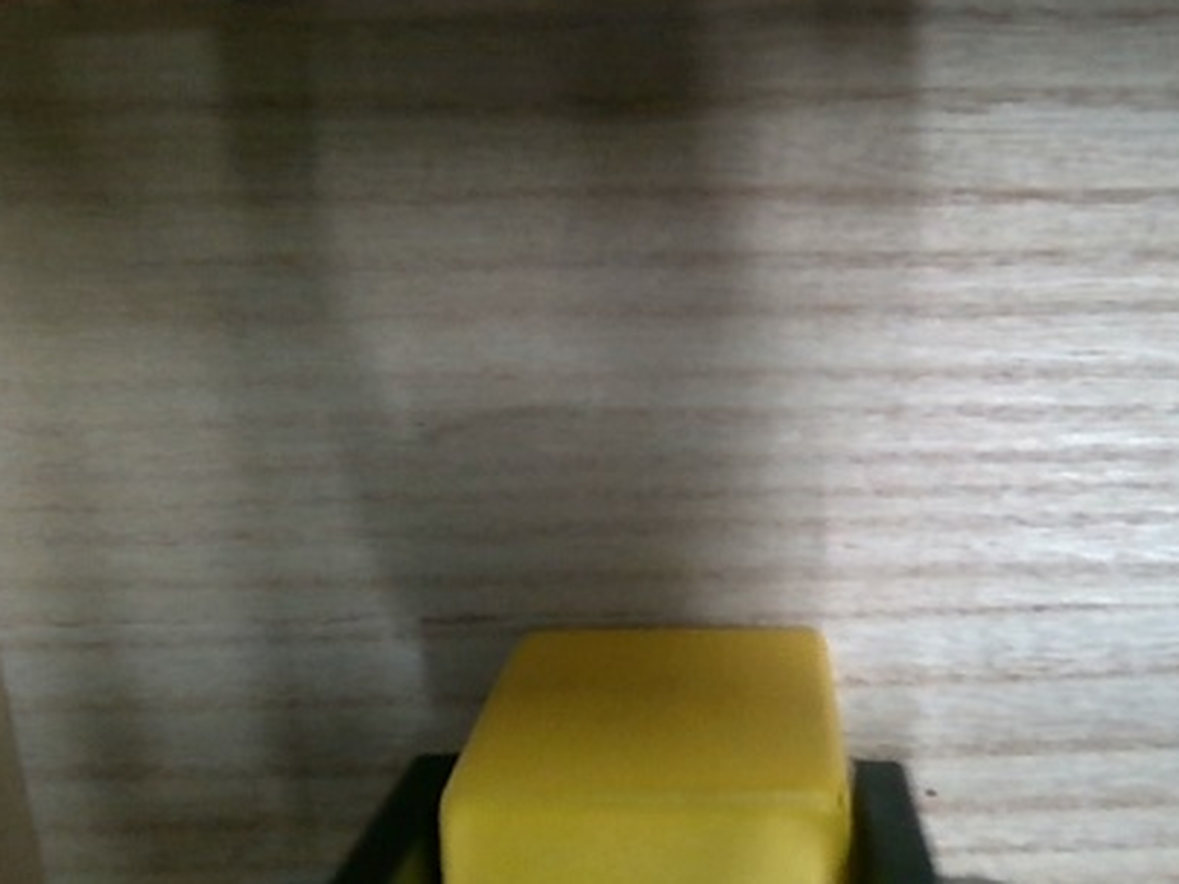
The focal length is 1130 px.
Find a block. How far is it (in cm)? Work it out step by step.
Pixel: (643, 870)
Endpoints: (442, 866), (847, 866)
Span in pixels = 847 − 442 = 405 px
Real span ≈ 4.8 cm
Depth = focal length × real span ÷ span in pixels = 1130 × 4.8 ÷ 405 = 13.4 cm
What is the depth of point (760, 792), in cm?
13.3
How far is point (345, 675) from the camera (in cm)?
17.9
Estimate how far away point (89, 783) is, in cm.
18.4
